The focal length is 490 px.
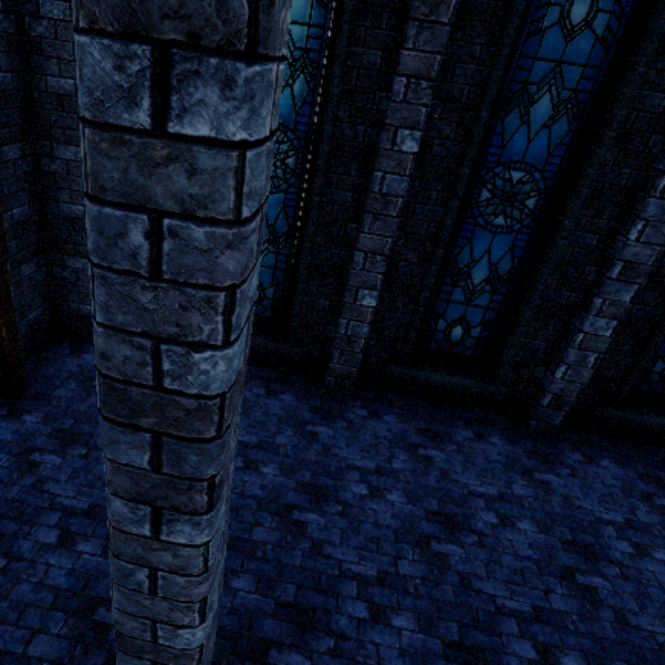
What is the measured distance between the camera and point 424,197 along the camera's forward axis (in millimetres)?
6282

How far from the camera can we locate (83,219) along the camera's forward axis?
6.37 meters

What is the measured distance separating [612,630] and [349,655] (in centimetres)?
262

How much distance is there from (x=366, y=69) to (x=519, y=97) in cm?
176

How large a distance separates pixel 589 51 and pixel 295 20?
316cm

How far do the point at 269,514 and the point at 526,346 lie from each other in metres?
4.26

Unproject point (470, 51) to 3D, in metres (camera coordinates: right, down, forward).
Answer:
(1.40, -2.96, 5.57)

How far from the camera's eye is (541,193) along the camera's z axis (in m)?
6.44

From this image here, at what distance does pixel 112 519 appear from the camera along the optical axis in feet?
6.50

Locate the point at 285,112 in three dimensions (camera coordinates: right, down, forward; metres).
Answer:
(-0.62, -2.68, 6.10)

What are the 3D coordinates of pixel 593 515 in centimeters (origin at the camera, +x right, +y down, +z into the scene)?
(308, 222, 622)

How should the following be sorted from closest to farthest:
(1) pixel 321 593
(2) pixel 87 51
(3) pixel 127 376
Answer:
(2) pixel 87 51 < (3) pixel 127 376 < (1) pixel 321 593

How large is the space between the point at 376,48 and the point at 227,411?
203 inches

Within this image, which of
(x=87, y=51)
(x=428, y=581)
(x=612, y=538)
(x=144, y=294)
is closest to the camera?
(x=87, y=51)

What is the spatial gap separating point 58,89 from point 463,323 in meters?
6.07

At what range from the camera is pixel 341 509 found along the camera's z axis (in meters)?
5.40

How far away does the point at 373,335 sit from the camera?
23.6 ft

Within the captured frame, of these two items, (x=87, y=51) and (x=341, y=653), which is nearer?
(x=87, y=51)

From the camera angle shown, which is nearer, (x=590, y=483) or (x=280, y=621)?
(x=280, y=621)

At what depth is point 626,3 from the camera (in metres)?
5.57

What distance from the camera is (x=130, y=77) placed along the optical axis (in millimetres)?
1197

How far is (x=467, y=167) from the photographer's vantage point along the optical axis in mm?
5988

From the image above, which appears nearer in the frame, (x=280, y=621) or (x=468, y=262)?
(x=280, y=621)
